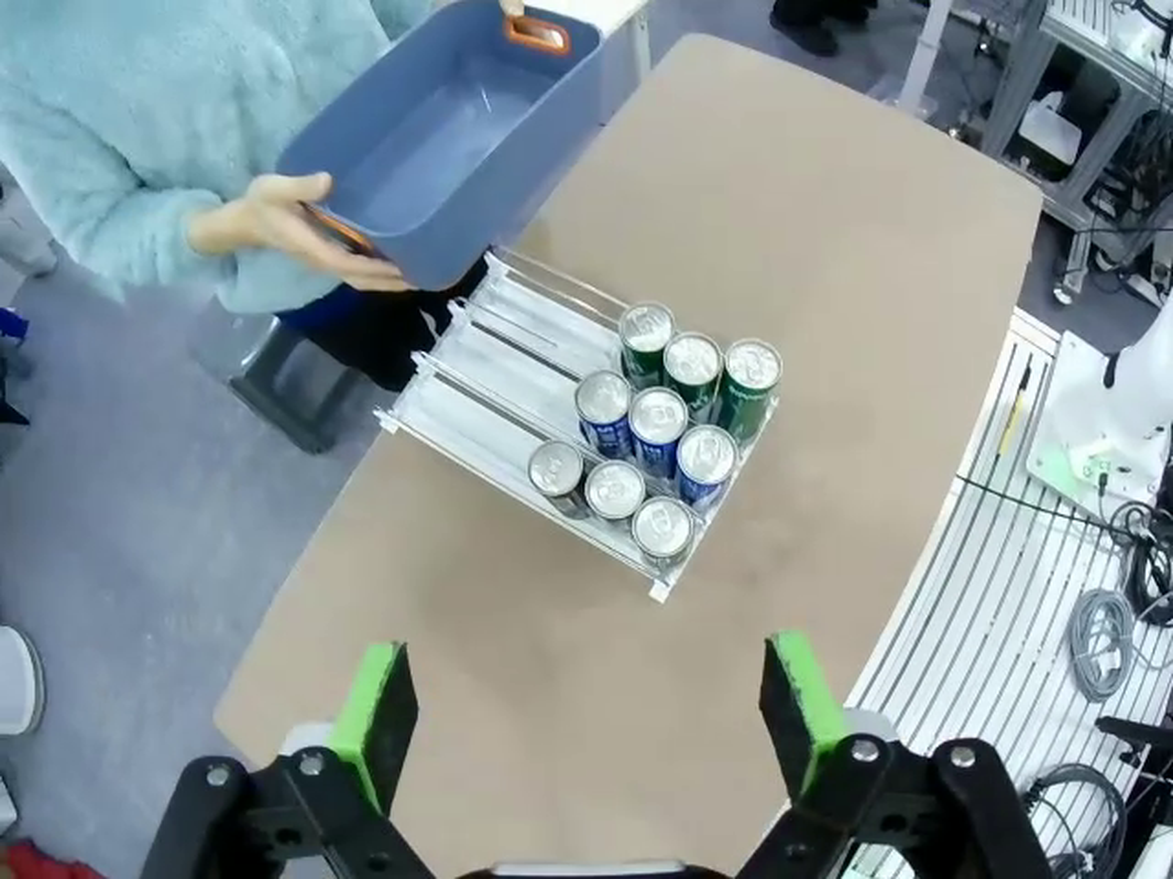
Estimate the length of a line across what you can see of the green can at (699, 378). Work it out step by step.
Real size ≈ 4.7 cm
Endpoints: (666, 378), (719, 378)
Size in the image = 719 − 666 = 53 px
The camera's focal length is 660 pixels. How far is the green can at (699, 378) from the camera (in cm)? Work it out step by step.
Distance = focal length × real size / size in the image = 660 × 4.7 / 53 = 58.5 cm
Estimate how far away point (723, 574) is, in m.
0.662
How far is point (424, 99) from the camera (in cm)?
59.1
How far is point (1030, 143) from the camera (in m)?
1.482
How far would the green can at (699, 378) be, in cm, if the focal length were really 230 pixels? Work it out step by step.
Distance = focal length × real size / size in the image = 230 × 4.7 / 53 = 20.4 cm
